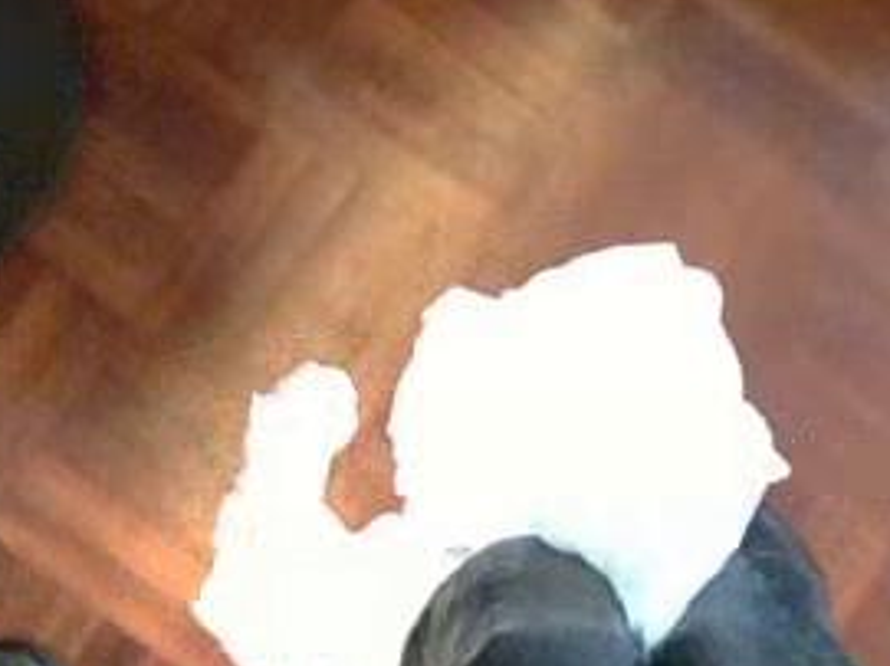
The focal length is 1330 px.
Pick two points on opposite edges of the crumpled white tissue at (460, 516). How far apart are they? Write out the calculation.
Physical size ≈ 4.7 cm
Endpoints: (238, 661), (731, 341)
Size in the image = √((731 - 238)² + (661 - 341)²) = 588 px
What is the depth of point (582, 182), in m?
0.65
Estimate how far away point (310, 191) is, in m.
0.64
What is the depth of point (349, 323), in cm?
64.3
